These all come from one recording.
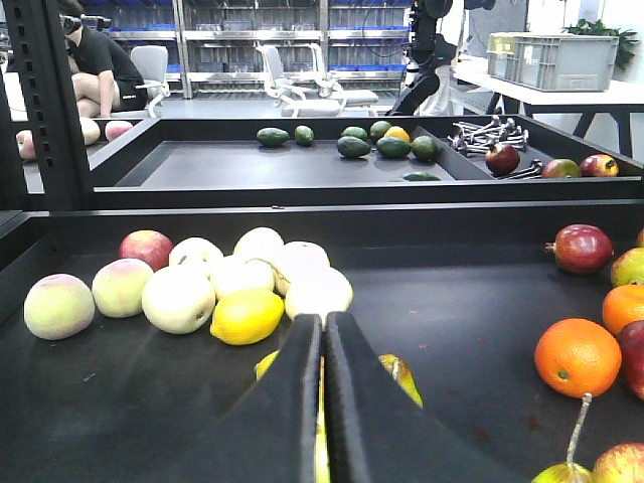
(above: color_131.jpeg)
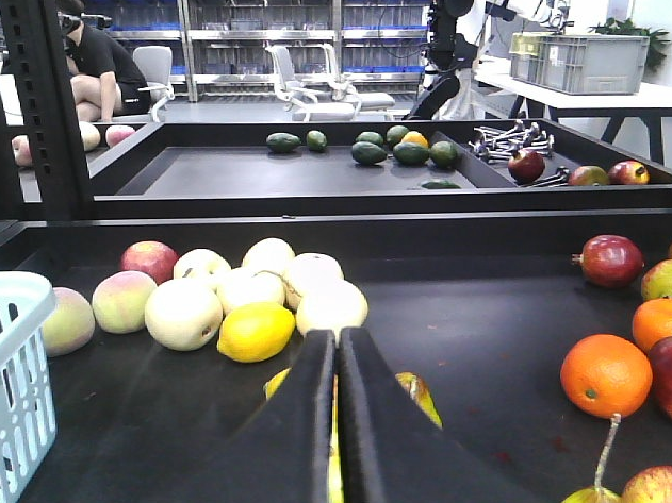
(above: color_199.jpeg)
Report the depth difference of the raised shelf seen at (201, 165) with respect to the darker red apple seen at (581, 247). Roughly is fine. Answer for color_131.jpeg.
59 centimetres

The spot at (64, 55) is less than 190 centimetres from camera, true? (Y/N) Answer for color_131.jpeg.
Y

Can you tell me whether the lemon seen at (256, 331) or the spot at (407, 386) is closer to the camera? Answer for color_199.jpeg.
The spot at (407, 386)

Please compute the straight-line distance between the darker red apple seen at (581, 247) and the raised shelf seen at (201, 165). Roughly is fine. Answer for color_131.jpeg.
93 centimetres

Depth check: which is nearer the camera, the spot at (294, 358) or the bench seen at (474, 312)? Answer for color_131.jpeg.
The spot at (294, 358)

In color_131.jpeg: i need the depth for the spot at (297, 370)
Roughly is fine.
9 centimetres

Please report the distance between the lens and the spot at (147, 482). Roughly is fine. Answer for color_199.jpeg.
45 centimetres

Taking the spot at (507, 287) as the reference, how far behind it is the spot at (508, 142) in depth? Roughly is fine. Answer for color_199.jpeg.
71 centimetres

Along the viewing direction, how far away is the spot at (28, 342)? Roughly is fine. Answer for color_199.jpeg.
42 centimetres

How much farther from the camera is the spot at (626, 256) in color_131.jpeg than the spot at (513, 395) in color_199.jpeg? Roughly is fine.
13 centimetres

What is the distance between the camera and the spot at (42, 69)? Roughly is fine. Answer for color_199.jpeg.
75 centimetres

